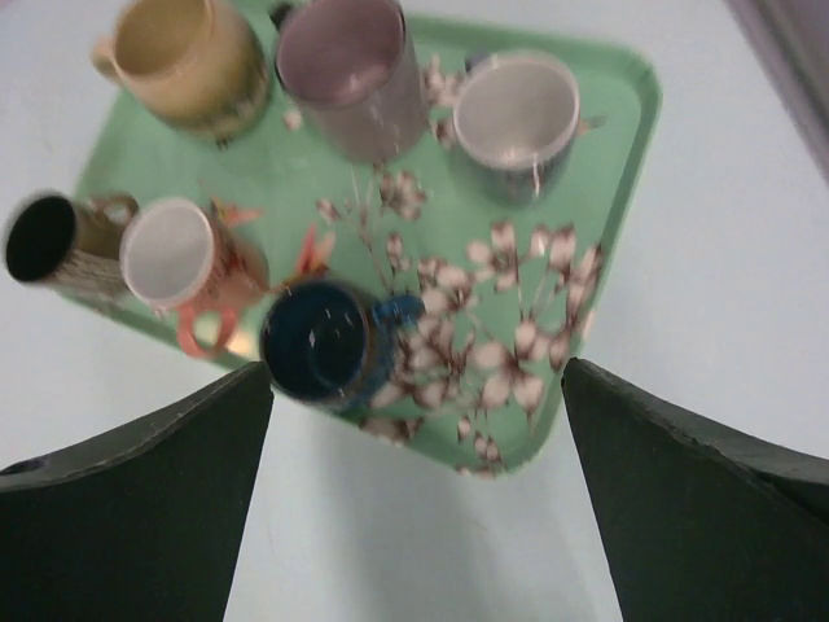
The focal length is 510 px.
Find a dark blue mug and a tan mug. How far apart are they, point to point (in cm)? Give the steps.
Dark blue mug: at (329, 336), depth: about 37.1 cm
Tan mug: at (58, 240), depth: about 37.5 cm
Difference in the image plane: about 21.7 cm
Depth difference = 37.5 - 37.1 = 0.4 cm
Straight-line distance = sqrt(difference in the image plane^2 + depth difference^2) = sqrt(21.7^2 + 0.4^2) = 21.7 cm
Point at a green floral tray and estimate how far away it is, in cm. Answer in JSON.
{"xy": [505, 277], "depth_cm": 35.0}
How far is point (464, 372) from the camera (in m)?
0.35
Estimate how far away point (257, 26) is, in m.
0.44
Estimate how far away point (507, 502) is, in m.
0.33
